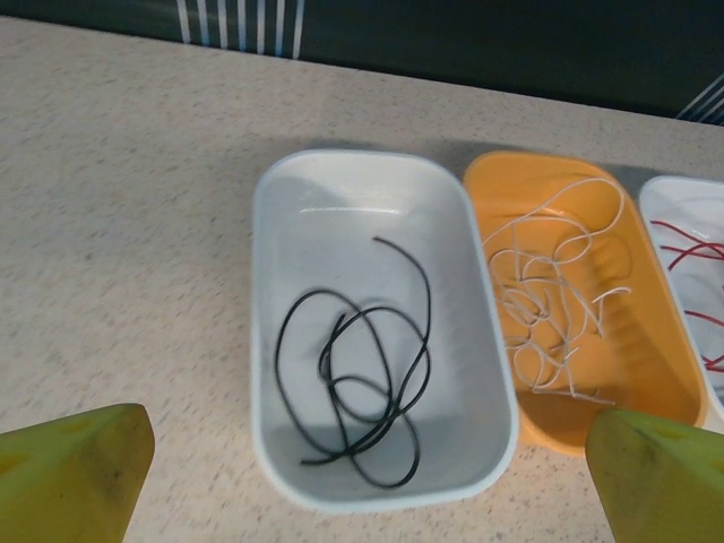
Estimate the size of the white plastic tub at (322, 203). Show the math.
Physical size ≈ 24.5 cm
Edges: (384, 153), (384, 509)
Size in the image = 509 − 153 = 356 px
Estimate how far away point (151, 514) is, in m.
0.27
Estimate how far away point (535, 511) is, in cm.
31.7
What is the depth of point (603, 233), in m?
0.41
